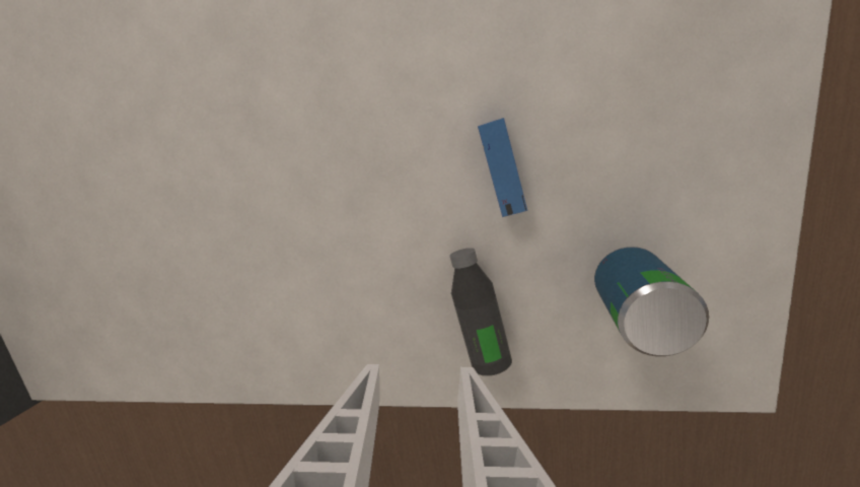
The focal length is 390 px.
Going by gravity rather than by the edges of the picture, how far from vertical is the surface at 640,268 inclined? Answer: approx. 0°
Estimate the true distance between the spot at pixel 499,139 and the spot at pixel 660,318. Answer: approx. 225 mm
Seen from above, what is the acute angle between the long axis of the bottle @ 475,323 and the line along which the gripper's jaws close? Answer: approx. 72°
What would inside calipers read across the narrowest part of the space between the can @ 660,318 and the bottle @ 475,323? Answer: approx. 112 mm
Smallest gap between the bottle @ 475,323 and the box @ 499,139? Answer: approx. 49 mm
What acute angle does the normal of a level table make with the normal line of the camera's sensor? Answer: approx. 20°
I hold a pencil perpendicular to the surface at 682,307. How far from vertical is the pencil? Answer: approx. 0°
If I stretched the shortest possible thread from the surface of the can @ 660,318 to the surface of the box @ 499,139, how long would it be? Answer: approx. 105 mm
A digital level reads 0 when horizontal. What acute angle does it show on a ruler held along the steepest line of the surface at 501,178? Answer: approx. 0°
